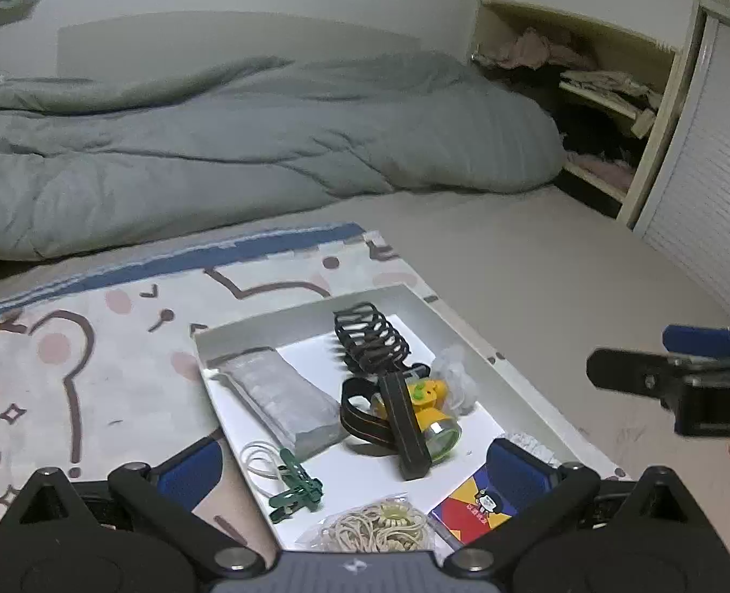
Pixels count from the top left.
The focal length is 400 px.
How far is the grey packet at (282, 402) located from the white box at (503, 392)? Approx. 22.5 cm
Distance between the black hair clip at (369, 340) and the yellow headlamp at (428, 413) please Approx. 10.5 cm
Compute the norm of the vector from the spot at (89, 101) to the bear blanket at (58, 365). Approx. 62.8 cm
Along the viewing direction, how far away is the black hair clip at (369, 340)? Approx. 41.1 cm
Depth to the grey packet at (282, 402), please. Approx. 35.4 cm
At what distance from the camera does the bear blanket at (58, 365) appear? Approx. 34.5 cm
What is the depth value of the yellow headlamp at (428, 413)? Approx. 34.0 cm
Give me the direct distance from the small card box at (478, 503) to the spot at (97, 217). Approx. 64.5 cm
